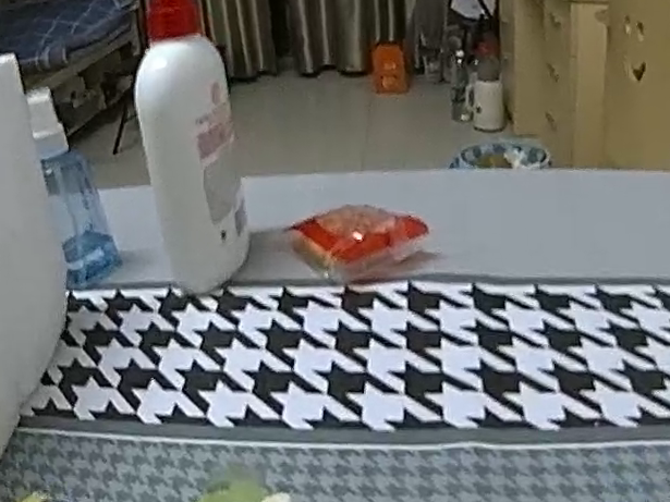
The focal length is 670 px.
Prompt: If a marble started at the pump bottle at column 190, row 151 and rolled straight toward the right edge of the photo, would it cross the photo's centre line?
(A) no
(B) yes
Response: B

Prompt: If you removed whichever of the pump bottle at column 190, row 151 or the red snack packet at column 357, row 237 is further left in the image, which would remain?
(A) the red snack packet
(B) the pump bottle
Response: A

